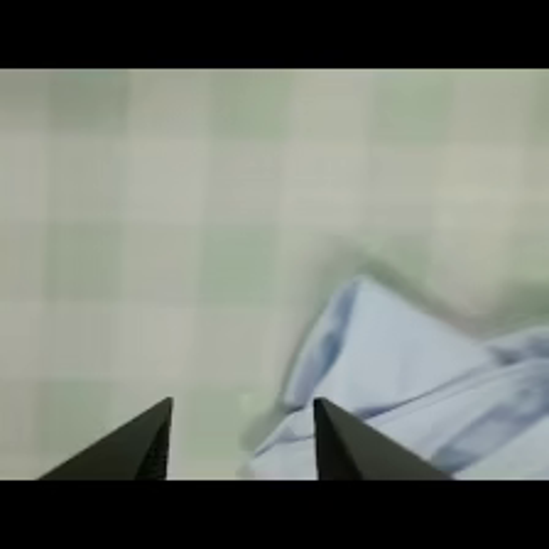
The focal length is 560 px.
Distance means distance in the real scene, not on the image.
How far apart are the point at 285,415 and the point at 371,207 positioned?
12.1 centimetres

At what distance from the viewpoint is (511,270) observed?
30.2cm

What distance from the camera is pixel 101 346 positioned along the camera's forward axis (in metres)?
0.30

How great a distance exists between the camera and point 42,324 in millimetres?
298

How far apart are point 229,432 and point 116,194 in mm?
140

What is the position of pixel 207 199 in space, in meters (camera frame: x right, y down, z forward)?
(-0.016, -0.055, 0.290)

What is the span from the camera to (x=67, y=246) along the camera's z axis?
293 millimetres

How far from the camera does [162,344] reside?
30.0 cm

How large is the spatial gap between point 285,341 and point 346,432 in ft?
0.47

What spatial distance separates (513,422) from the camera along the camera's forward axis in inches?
12.35

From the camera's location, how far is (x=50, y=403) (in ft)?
0.99

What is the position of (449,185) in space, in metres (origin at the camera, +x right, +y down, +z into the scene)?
(0.111, -0.063, 0.295)

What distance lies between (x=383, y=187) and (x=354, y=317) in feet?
0.23

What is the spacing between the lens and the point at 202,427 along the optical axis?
0.31m

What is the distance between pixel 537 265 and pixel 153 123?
217mm

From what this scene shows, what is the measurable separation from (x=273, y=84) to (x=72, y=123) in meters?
0.10

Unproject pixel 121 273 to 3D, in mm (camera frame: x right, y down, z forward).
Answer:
(-62, -17, 296)

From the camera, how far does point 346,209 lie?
0.29m
